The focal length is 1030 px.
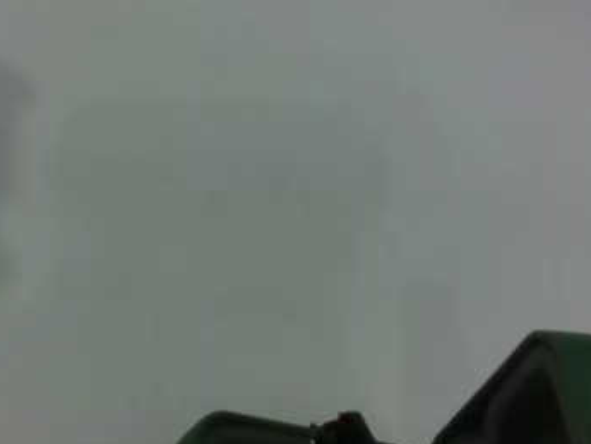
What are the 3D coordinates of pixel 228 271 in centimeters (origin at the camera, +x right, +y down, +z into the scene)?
(-2.5, 1.9, 38.8)

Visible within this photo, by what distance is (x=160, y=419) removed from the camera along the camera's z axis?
34.5 centimetres

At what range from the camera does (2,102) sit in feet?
1.25

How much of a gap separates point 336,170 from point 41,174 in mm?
126

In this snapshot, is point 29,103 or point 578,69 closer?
point 29,103

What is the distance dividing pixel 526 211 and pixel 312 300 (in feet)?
0.41

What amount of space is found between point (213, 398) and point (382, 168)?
0.455ft

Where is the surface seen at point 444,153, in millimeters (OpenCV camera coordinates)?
(65, -30, 468)

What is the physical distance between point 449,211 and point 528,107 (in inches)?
3.37

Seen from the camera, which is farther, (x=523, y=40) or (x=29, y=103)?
(x=523, y=40)

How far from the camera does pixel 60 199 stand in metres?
0.37

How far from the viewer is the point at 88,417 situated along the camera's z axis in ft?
1.10

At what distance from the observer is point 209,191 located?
0.40 meters

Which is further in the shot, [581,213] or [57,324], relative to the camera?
[581,213]

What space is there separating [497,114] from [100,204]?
0.681 ft

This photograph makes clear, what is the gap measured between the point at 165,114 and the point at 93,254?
74 mm

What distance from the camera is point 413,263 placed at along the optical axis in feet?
1.41

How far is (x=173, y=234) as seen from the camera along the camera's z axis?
0.39m

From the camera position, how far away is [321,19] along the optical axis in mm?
476

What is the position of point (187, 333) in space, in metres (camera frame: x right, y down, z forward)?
(-0.038, 0.040, 0.366)

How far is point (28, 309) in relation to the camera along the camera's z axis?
1.126 ft
